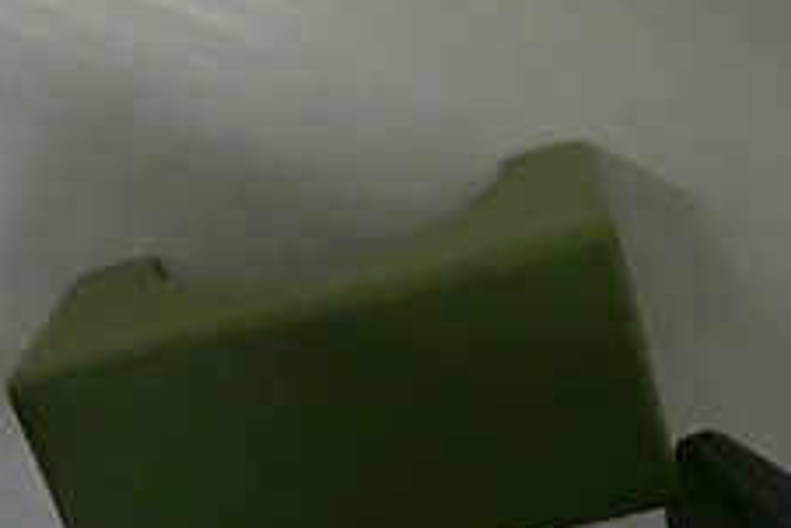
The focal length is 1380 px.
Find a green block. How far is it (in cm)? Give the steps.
Position in the image: (446, 396)
Edges: (39, 468), (636, 319)
Apparent size = sqrt((636 - 39)**2 + (468 - 319)**2) = 615 px
Real size ~ 5.9 cm
Distance from the camera = focal length * real size / apparent size = 1380 * 5.9 / 615 = 13.2 cm
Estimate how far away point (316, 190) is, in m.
0.152
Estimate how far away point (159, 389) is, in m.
0.130
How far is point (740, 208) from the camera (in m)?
0.149
